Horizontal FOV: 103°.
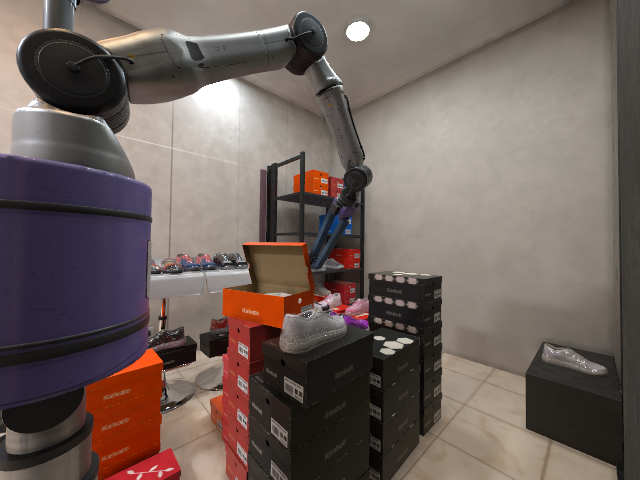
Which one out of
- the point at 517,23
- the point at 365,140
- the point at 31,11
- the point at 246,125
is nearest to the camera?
the point at 31,11

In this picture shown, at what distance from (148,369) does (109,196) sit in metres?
0.97

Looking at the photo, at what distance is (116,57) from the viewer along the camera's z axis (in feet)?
1.54

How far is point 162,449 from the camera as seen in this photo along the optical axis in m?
1.20

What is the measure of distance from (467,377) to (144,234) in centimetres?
227.3

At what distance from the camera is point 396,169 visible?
9.032ft

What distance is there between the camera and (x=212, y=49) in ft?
1.93

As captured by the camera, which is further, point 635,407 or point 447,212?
point 447,212

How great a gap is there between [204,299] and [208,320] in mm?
206

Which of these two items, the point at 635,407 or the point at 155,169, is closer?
the point at 635,407

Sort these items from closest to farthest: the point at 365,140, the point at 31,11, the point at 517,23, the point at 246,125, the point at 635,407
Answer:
the point at 635,407 → the point at 31,11 → the point at 517,23 → the point at 246,125 → the point at 365,140

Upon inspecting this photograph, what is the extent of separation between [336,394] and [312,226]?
2.53 metres

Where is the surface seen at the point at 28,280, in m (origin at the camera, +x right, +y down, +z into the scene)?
(-0.399, 0.055, 0.347)

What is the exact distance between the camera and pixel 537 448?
48.71 inches

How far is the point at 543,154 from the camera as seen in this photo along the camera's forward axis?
186.8 centimetres

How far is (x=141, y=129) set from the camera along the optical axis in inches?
80.50

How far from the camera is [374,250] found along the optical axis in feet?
9.64

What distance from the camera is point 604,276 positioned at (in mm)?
1635

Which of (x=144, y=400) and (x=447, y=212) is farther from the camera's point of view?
(x=447, y=212)

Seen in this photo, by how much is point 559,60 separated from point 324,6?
68.01 inches

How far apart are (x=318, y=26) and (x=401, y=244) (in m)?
2.24

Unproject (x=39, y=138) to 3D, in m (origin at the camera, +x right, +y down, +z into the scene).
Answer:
(-0.447, -0.162, 0.405)

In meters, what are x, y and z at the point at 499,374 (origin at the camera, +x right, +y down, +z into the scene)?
(1.381, 1.035, 1.955)
